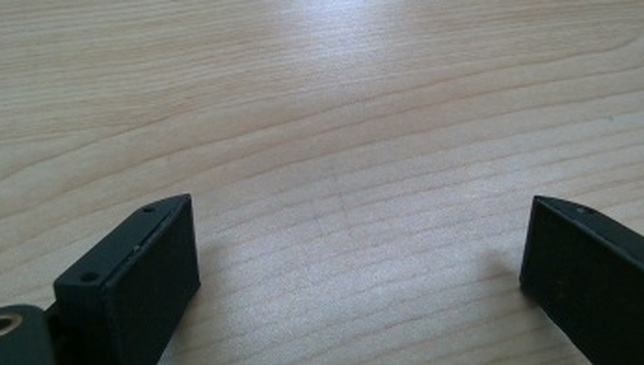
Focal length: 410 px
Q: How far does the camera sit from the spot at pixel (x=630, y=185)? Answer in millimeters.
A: It's 114 mm away.
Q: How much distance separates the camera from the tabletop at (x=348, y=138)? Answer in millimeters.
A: Close to 122 mm.
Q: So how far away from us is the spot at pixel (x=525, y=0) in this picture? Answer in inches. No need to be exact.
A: I'd say 6 in.
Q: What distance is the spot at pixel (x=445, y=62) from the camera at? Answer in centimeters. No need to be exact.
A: 14 cm.
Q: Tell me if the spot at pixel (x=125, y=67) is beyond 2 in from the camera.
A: yes
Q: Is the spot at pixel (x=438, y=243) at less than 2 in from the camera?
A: no
